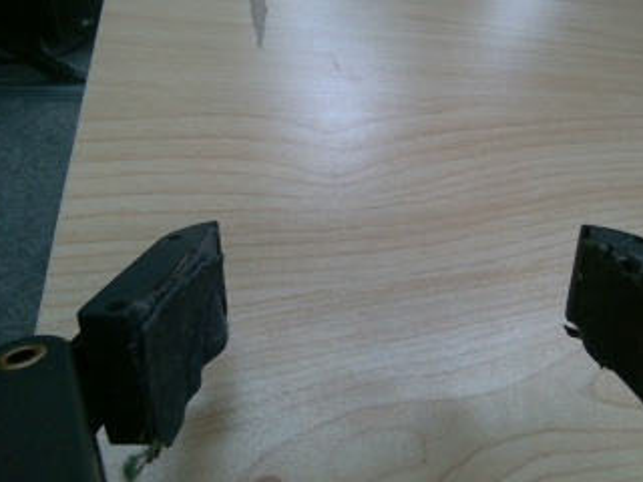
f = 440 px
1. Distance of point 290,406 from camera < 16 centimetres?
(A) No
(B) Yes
(B) Yes
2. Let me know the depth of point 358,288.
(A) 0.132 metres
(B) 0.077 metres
(A) 0.132 metres
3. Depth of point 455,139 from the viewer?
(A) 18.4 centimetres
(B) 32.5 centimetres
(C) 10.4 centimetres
(A) 18.4 centimetres
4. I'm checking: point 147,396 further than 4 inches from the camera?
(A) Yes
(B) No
(B) No
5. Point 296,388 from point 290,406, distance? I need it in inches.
0.2 inches.
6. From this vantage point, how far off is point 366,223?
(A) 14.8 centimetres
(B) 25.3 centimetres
(A) 14.8 centimetres
